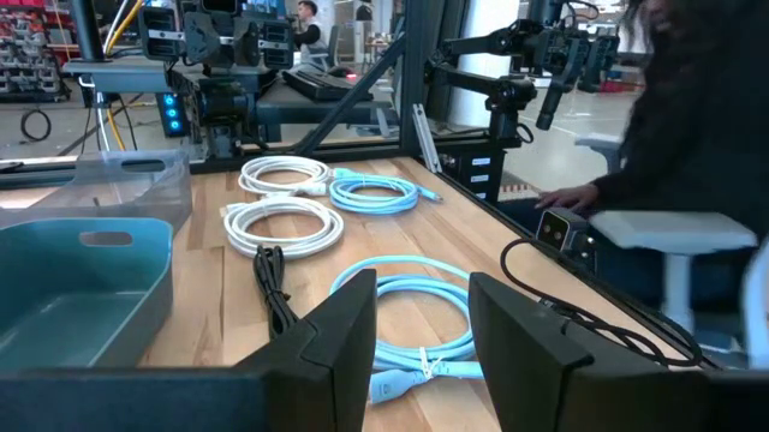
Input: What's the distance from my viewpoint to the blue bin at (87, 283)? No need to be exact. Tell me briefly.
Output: Close to 0.35 metres.
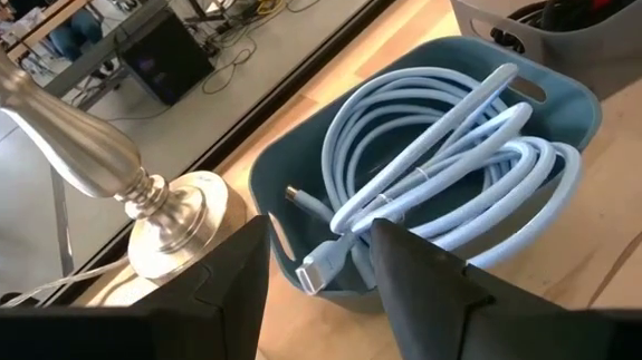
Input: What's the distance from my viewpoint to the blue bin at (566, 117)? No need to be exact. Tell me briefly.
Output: Close to 0.21 metres.
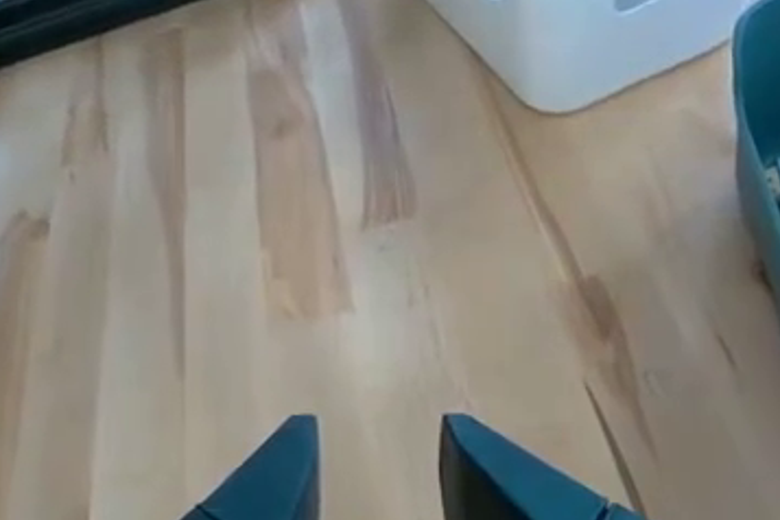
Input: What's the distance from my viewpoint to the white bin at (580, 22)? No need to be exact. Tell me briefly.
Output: Close to 0.33 metres.
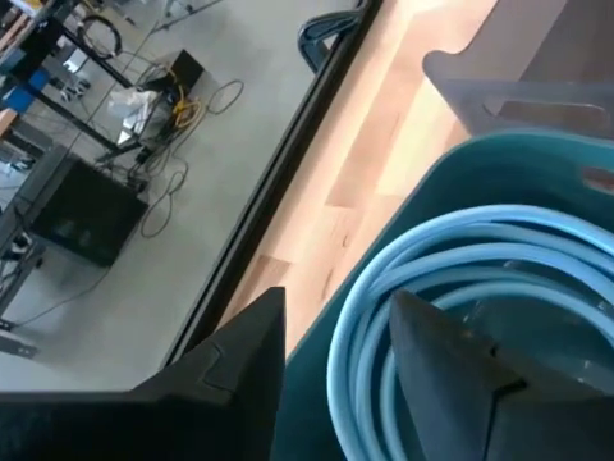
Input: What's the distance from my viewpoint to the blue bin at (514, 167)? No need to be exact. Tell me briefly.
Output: Close to 0.18 metres.
